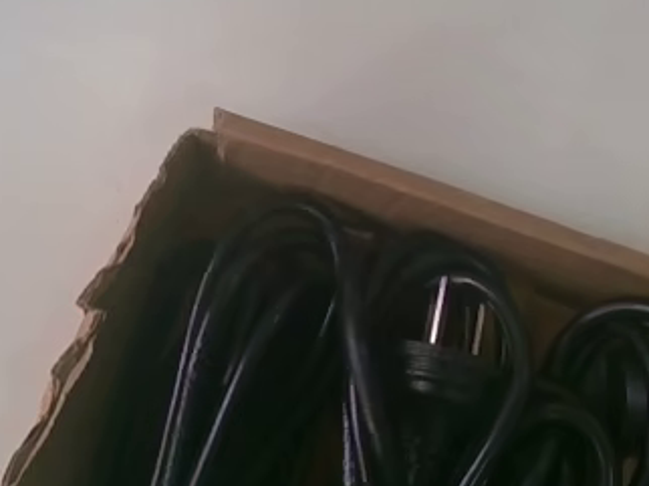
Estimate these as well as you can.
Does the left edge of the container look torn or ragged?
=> Yes, its left edge looks rough and torn.
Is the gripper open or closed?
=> No gripper can be seen in the photo, so it's not possible to tell.
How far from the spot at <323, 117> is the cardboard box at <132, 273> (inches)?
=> 3.7
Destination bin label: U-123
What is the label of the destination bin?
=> The destination bin's label is U-123.
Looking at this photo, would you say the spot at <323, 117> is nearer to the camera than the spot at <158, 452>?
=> no
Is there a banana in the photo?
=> No, there isn't.
